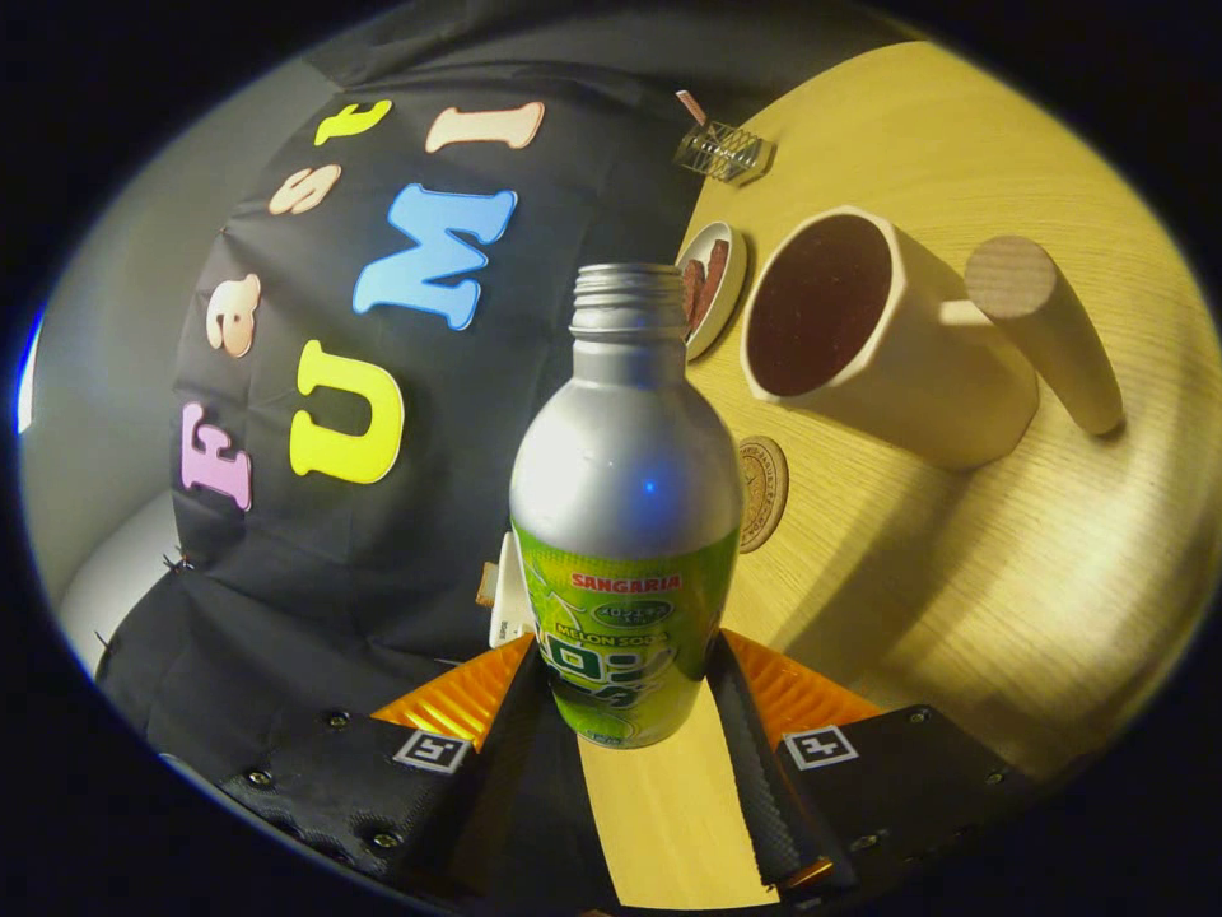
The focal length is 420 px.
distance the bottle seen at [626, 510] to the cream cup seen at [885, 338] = 79 mm.
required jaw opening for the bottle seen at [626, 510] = 55 mm.
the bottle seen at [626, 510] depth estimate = 84 mm.
